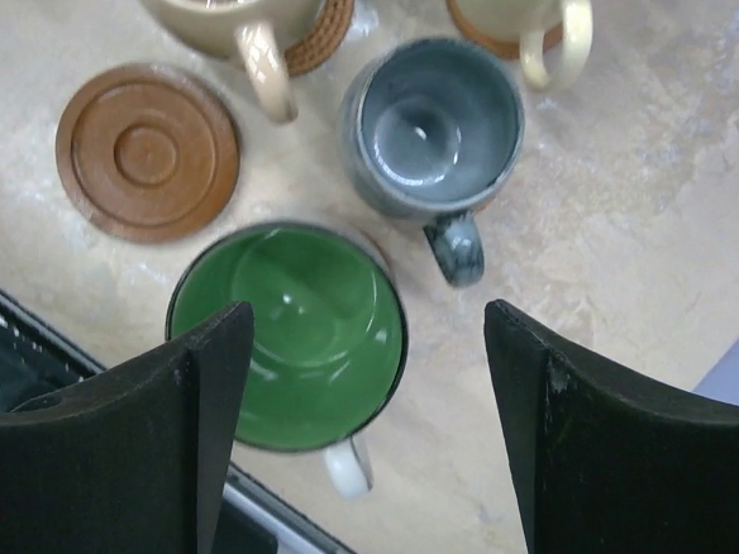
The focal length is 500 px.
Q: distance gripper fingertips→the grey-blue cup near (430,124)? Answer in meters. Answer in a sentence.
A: From the end effector fingertips to the grey-blue cup near (430,124) it is 0.19 meters.
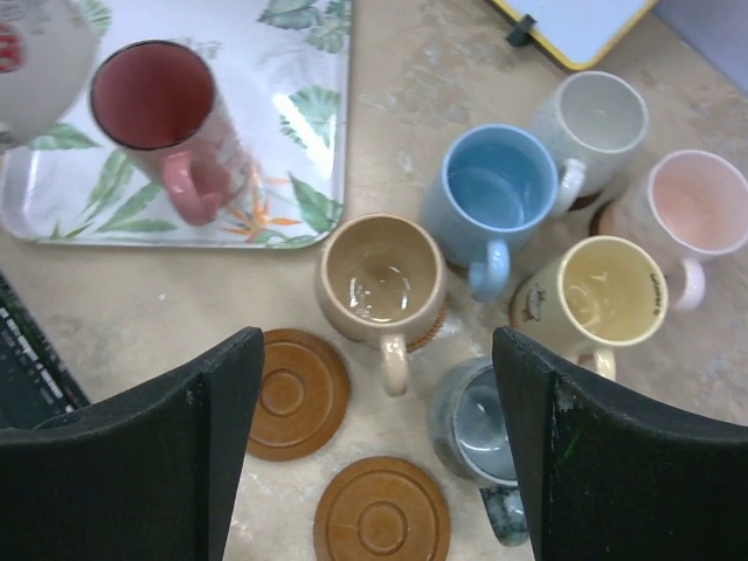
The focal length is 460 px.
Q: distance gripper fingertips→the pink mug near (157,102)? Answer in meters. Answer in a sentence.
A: From the end effector fingertips to the pink mug near (157,102) it is 0.34 meters.
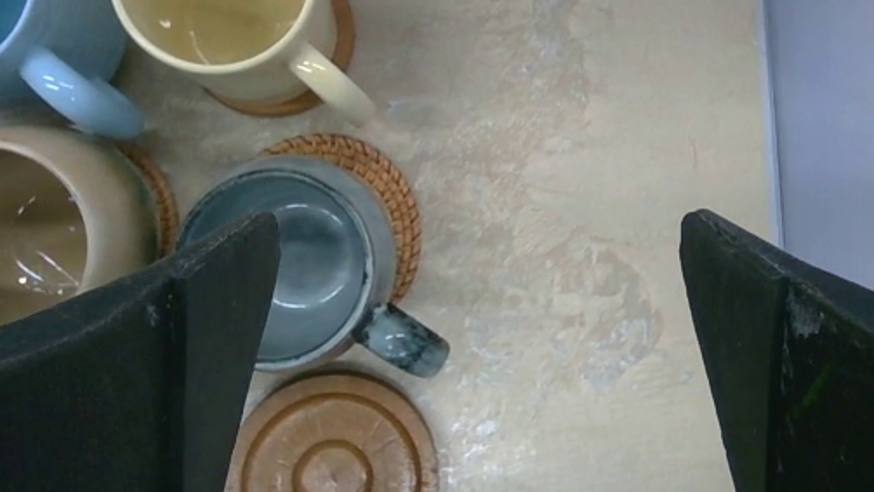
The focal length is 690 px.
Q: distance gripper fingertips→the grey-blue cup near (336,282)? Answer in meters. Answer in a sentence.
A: From the end effector fingertips to the grey-blue cup near (336,282) it is 0.22 meters.
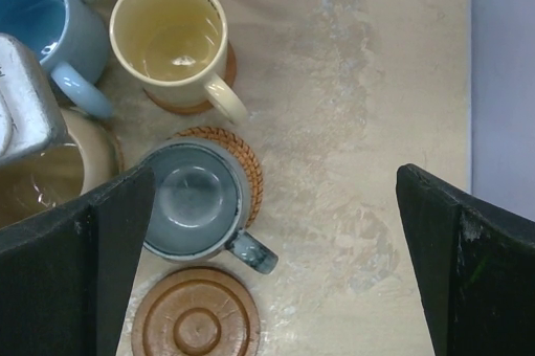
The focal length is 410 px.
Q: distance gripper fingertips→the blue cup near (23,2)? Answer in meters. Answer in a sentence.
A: From the end effector fingertips to the blue cup near (23,2) it is 0.32 meters.
